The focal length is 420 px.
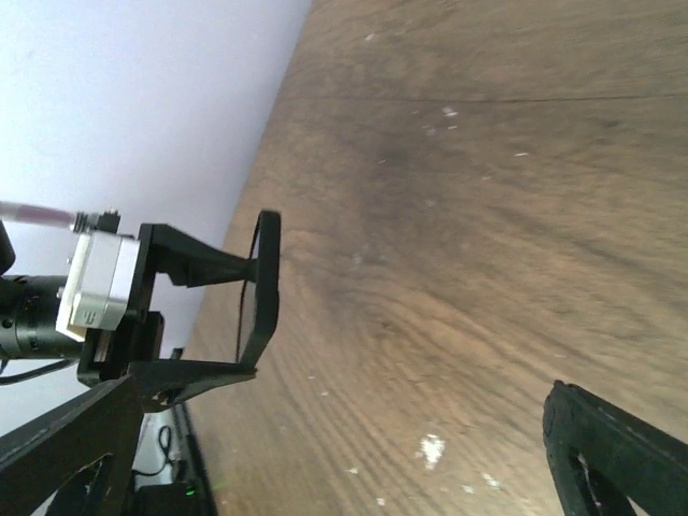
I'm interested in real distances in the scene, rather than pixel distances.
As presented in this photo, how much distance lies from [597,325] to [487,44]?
21.3 cm

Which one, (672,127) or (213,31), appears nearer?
(672,127)

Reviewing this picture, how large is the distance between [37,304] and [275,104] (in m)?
0.452

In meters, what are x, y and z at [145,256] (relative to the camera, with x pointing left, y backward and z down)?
(0.129, -0.276, -0.001)

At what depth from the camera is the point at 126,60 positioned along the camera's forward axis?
1.896 feet

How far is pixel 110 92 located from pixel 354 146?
395 mm

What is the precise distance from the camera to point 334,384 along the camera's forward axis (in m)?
0.348

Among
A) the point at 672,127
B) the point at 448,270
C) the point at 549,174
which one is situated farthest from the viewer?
the point at 448,270

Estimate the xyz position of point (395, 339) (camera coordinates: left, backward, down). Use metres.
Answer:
(-0.038, -0.304, 0.059)

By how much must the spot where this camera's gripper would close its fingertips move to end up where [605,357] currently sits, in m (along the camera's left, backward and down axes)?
(-0.120, -0.096, 0.011)

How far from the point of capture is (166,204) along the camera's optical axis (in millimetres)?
668

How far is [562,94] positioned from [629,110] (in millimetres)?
42

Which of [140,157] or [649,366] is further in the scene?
[140,157]

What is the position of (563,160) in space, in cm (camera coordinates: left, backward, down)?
(-12.3, -23.0, -5.4)

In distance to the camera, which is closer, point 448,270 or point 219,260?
point 448,270

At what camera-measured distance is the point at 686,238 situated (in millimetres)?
177

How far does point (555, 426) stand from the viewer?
0.283 ft

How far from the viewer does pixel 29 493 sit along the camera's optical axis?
2.40 inches

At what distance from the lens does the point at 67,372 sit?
675 millimetres

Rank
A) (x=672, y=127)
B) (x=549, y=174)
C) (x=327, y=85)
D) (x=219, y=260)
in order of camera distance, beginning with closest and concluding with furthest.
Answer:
(x=672, y=127) < (x=549, y=174) < (x=219, y=260) < (x=327, y=85)

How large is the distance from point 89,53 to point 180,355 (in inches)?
19.19

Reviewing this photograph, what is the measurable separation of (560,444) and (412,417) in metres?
0.202

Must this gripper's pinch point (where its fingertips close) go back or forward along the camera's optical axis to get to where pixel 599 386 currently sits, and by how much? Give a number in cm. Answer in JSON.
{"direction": "forward", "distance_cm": 9.5}

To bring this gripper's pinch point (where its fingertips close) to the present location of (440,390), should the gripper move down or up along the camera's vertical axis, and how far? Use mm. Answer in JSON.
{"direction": "down", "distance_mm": 49}

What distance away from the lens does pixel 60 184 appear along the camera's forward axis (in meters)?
0.590

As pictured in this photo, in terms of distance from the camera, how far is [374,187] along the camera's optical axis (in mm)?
369

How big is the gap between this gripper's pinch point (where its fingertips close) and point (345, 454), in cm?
25.0
